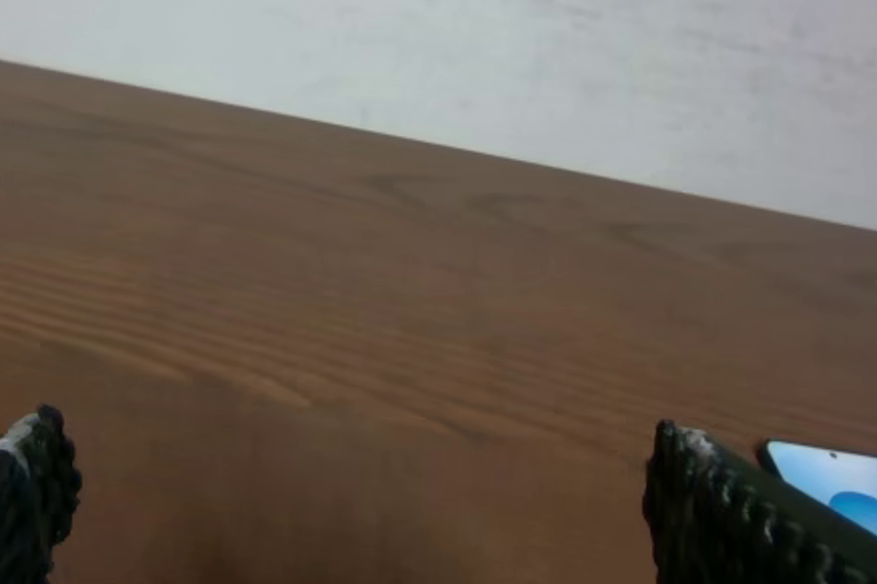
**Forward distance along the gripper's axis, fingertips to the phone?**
approximately 160 mm

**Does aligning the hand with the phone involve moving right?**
yes

